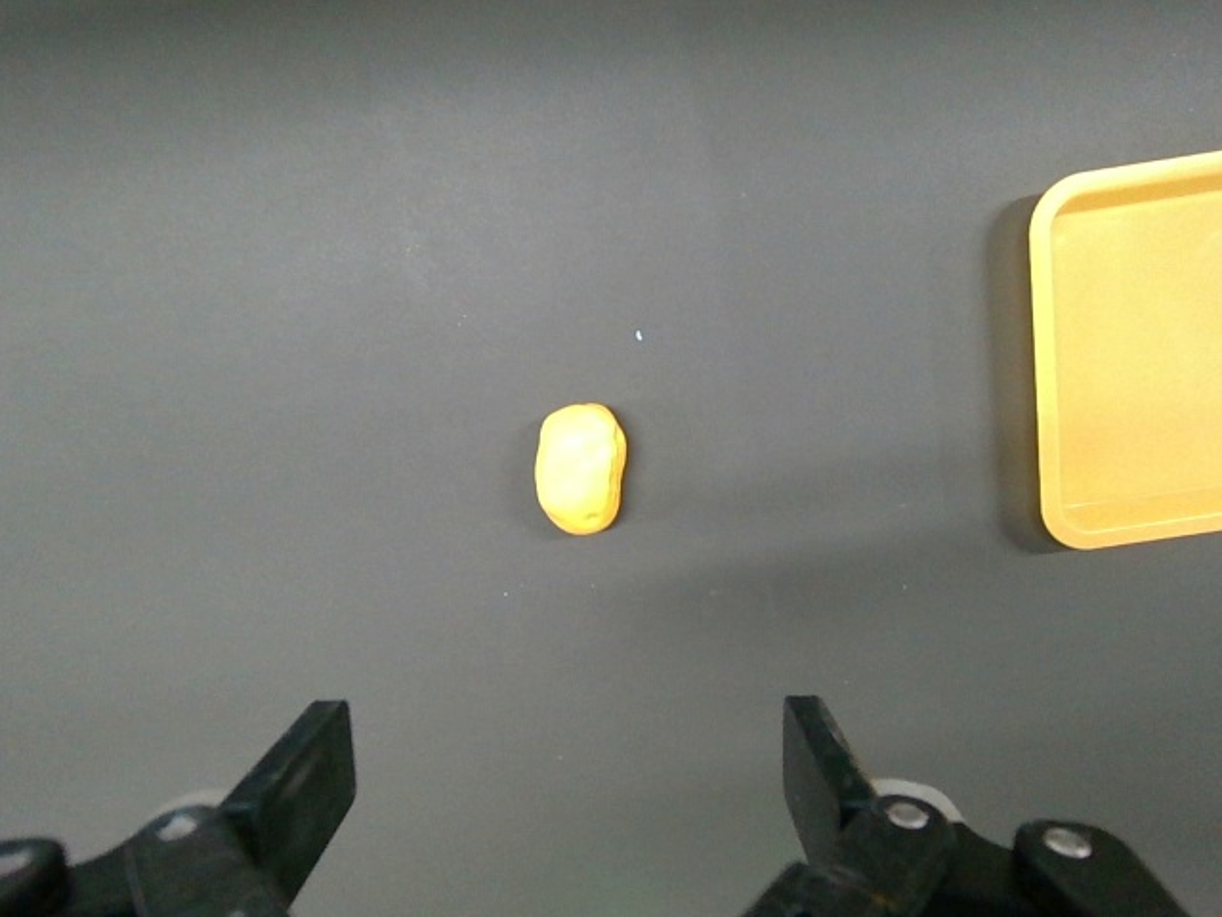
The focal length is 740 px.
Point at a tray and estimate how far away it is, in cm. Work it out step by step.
Location: (1127, 239)
Opposite edges: (1125, 167), (1125, 543)
Size in pixels = 543 - 167 = 376 px
Actual size ≈ 26.3 cm
Distance = focal length × actual size / size in pixels = 740 × 26.3 / 376 = 51.8 cm
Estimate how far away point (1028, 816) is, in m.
0.61
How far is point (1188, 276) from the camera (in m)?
0.52
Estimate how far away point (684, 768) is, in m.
0.60
